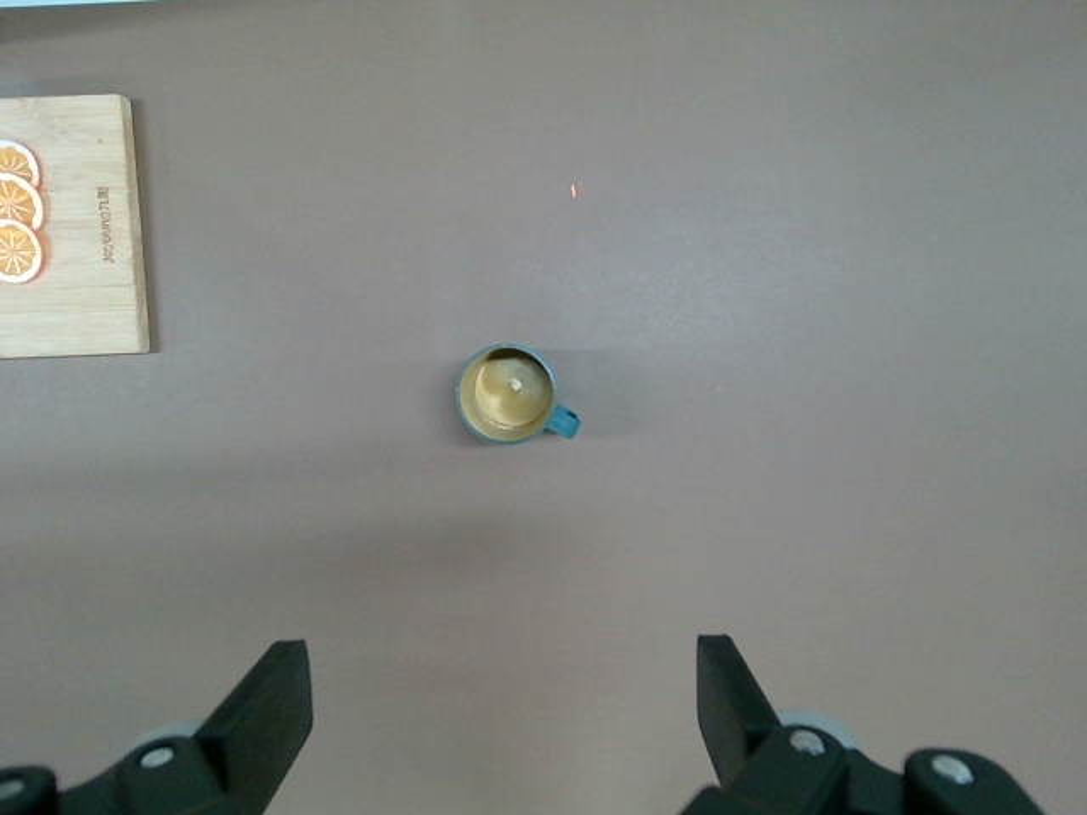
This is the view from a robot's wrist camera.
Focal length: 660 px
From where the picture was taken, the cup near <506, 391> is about 61.5 centimeters away.
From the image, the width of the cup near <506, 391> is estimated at 9.0 centimeters.
